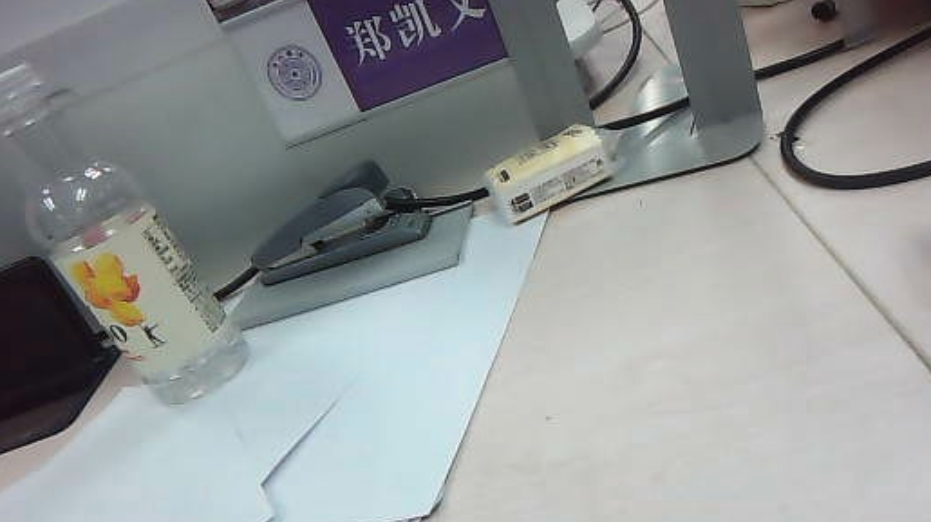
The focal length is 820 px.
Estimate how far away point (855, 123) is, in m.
0.513
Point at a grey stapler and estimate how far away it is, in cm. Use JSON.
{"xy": [346, 226], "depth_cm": 60.9}
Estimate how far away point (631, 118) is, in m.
0.629
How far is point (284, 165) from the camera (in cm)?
62.3
